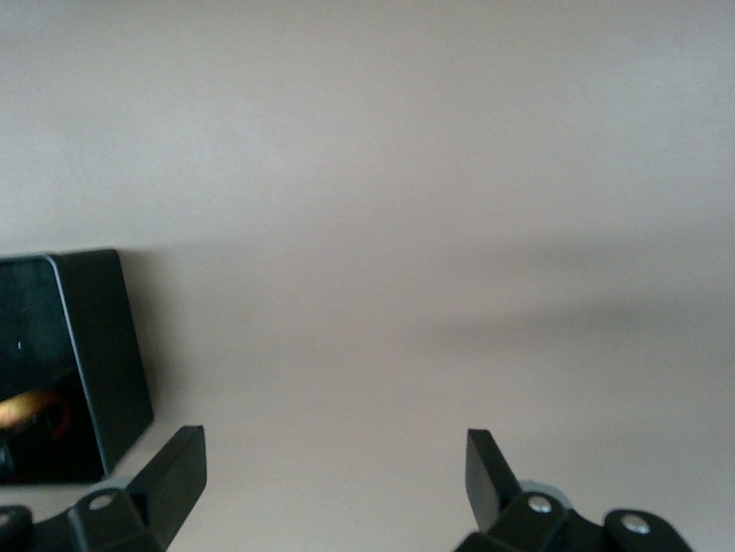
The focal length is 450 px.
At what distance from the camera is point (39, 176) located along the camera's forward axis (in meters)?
0.49

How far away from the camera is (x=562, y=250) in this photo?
45.4 centimetres

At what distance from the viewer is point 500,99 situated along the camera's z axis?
429mm

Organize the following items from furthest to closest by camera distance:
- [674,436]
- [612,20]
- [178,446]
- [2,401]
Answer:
[2,401] > [674,436] > [612,20] > [178,446]

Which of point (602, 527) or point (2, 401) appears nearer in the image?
point (602, 527)

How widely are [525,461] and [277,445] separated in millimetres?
291

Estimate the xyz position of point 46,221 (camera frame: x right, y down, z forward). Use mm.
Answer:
(-367, -64, 498)

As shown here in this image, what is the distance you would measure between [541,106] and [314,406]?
0.40 metres

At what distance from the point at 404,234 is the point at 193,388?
0.31m

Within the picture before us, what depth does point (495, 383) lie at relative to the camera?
0.49 metres

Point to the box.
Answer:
[69,357]

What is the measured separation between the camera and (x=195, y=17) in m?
0.44

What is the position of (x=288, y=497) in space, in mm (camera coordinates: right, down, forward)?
(-101, 272, 547)

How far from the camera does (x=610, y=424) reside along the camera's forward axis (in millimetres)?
489

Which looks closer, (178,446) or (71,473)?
(178,446)

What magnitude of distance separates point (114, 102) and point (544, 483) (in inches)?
24.99

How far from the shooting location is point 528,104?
42.7 cm

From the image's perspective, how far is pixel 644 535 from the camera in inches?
3.61
